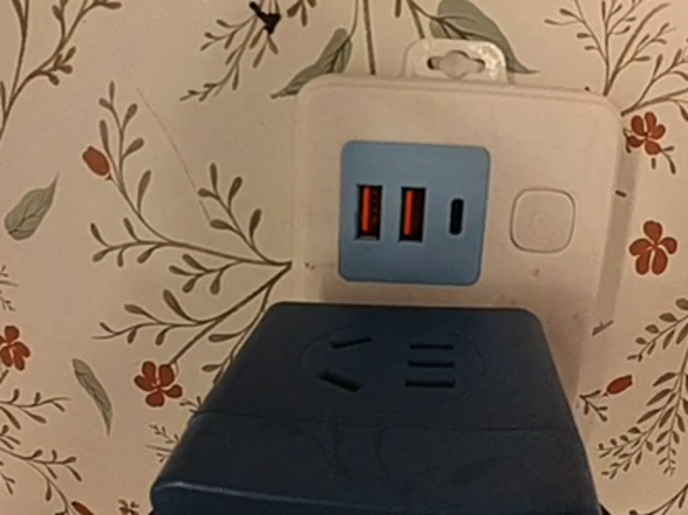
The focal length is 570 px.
Query: Is pixel <658, 254> less than 10 inches out from the lens? Answer in JSON.
Result: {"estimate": true}
Query: Find the distance between pixel <266, 416> and pixel <352, 62>. Give it in inches. Answer in JSON.
Result: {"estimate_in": 4.1}
Query: Determine whether pixel <609, 15> or pixel <299, 428> is closer to the camera. Answer in JSON.
Result: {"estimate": "pixel <299, 428>"}
Query: Which is closer to the camera if you compare pixel <352, 62> and pixel <247, 457>? Answer in JSON.
Result: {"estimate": "pixel <247, 457>"}
Query: What's the camera's distance to pixel <266, 416> in inches? Answer in JSON.
Result: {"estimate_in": 3.1}
Query: Give the depth of pixel <473, 486> relative to the camera. Give it in inches. Answer in JSON.
Result: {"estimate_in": 2.5}
